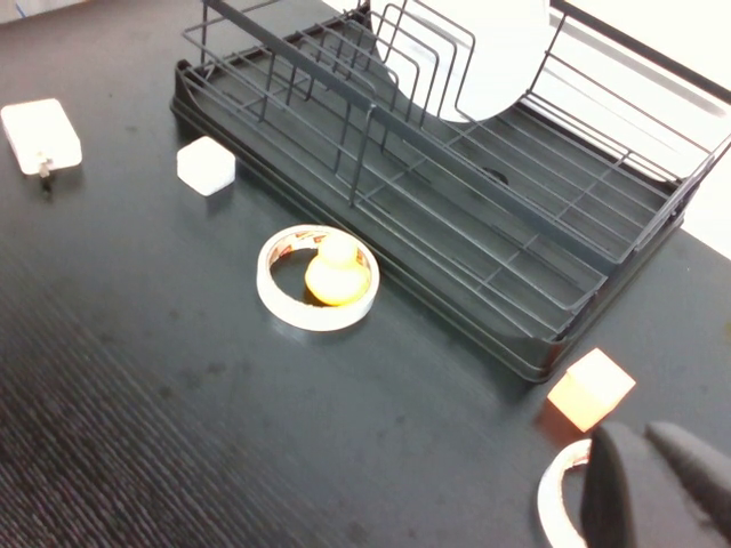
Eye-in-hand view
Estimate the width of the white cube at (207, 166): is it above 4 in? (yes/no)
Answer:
No.
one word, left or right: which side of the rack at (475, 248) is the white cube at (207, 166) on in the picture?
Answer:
Left.
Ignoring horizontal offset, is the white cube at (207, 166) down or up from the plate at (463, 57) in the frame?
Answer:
Down.
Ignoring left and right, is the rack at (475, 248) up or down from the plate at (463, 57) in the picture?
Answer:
Down.
